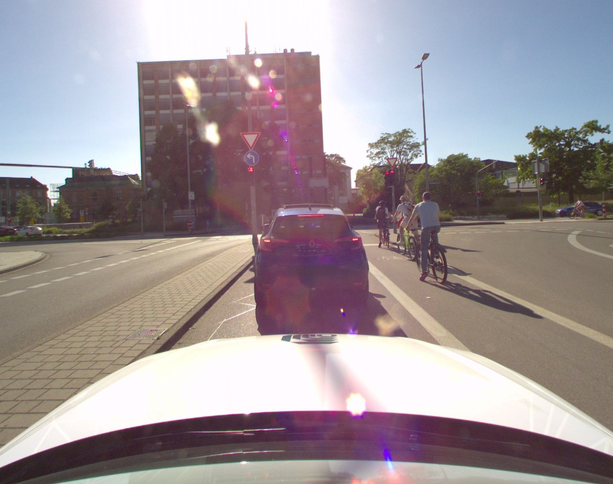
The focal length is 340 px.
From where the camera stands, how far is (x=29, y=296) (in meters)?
6.79

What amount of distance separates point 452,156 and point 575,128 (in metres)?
17.9

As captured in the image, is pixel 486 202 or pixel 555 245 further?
pixel 486 202

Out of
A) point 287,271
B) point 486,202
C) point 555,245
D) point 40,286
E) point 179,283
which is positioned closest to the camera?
point 287,271

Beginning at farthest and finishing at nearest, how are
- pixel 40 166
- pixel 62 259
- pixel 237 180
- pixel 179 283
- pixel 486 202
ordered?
pixel 237 180, pixel 486 202, pixel 40 166, pixel 62 259, pixel 179 283

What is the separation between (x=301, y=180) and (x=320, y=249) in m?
75.0

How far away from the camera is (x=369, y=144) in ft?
220

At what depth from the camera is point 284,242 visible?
5013 millimetres

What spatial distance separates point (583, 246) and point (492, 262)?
15.8 feet

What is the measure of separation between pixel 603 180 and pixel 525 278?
40332 millimetres

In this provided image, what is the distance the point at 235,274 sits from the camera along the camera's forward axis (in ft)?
24.4

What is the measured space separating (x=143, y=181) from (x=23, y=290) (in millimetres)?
78831

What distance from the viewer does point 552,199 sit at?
55.5 m

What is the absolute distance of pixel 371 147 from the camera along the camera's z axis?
6759cm

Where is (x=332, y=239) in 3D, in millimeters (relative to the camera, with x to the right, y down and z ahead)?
(379, -45, 5044)

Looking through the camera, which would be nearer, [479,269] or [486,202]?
[479,269]

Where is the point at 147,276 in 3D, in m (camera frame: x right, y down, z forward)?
(-3.79, 0.80, 8.18)

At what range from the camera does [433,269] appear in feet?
23.6

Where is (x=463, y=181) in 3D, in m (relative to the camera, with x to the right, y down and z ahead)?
(18.82, -7.31, 40.42)

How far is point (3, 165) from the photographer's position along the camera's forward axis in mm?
20291

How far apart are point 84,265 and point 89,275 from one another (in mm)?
2791

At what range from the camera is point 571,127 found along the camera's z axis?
1805 inches

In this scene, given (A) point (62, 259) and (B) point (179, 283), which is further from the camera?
(A) point (62, 259)
